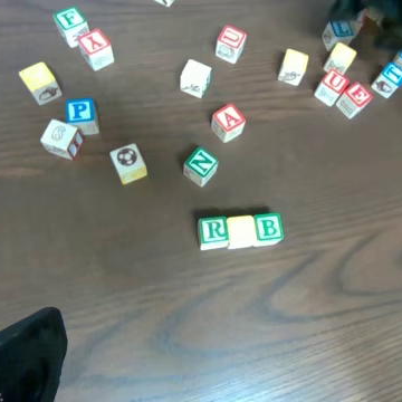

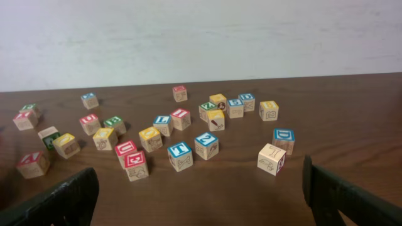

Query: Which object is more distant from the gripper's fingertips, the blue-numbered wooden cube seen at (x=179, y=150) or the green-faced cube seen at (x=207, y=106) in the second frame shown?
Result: green-faced cube
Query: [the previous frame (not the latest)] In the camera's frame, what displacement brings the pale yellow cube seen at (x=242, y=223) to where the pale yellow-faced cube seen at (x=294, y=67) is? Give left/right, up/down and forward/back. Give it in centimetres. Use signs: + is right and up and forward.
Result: [+6.9, +19.9, +7.5]
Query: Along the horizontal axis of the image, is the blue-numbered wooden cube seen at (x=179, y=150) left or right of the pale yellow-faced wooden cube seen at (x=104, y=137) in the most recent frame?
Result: right
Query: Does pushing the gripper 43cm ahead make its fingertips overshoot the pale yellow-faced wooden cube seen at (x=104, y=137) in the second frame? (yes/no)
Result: yes
